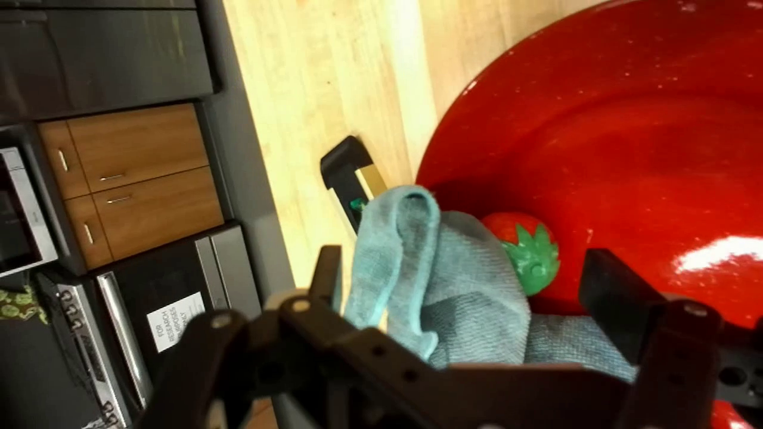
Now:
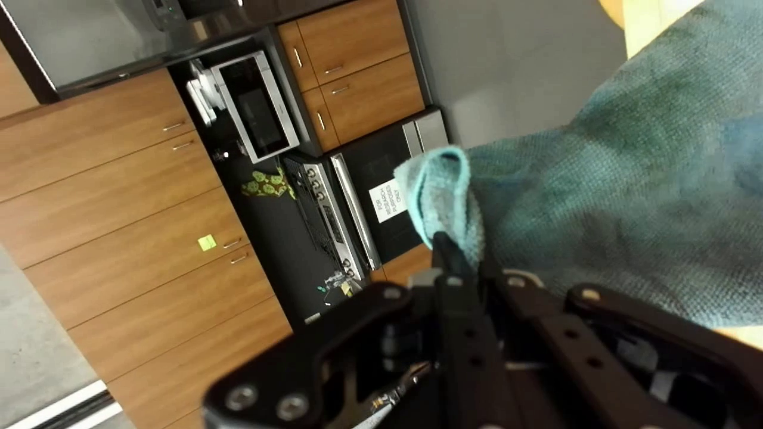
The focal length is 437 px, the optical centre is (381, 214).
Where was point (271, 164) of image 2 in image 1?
[16, 280]
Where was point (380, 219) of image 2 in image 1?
[160, 348]
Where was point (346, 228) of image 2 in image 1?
[109, 363]
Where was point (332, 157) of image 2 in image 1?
[100, 276]
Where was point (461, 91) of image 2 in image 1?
[260, 210]
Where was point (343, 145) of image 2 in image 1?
[117, 261]
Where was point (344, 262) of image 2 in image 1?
[105, 406]
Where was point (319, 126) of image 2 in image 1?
[86, 239]
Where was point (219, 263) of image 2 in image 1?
out of view
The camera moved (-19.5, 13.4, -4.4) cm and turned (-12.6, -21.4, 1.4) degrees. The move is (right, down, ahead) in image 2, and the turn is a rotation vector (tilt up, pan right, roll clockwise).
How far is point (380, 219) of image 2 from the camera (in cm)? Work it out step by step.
Same point in image 1: (160, 348)
Lens distortion: small
With the camera's turn undone = (160, 348) rotated by (12.6, 21.4, -1.4) degrees = (346, 242)
Disparity in x = 346 − 380 = -34 px
Pixels from centre = 346 − 381 = -35 px
Depth = (focal length × move right − pixels from centre × move ahead) / disparity = (437 × (-19.5) − (-35) × (-4.4)) / (-34) = (-8521.5 − 154) / (-34) = -8675.5 / (-34) = 255.2 cm
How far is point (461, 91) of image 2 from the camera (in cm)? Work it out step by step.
Same point in image 1: (260, 210)
Lens distortion: small
With the camera's turn undone = (260, 210) rotated by (12.6, 21.4, -1.4) degrees = (425, 114)
Disparity in x = 425 − 461 = -36 px
Pixels from centre = 425 − 381 = 44 px
Depth = (focal length × move right − pixels from centre × move ahead) / disparity = (437 × (-19.5) − 44 × (-4.4)) / (-36) = (-8521.5 − (-193.6)) / (-36) = -8327.9 / (-36) = 231.3 cm
